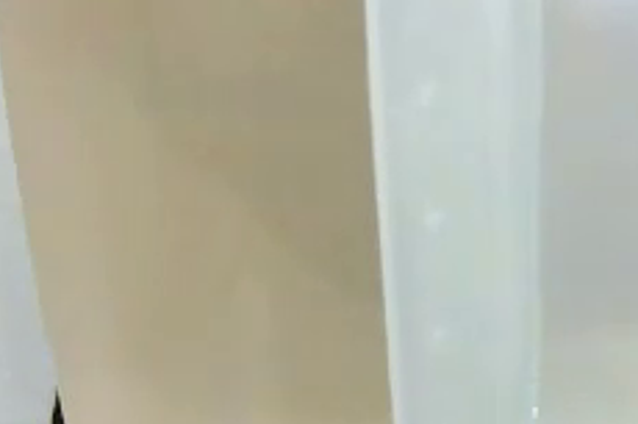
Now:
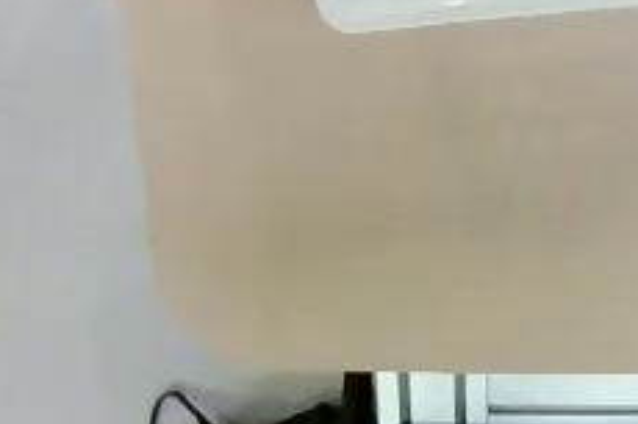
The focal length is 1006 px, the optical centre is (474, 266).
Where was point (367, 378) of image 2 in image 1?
out of view
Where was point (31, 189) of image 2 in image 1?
out of view
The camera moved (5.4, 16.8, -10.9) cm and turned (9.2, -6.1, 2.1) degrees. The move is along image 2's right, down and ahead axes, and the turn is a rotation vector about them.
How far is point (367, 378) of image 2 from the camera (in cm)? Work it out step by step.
Same point in image 1: out of view, so can't triangulate
Depth ≈ 56.5 cm
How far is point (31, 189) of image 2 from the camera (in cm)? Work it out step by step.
Same point in image 1: out of view, so can't triangulate
Depth ≈ 132.6 cm
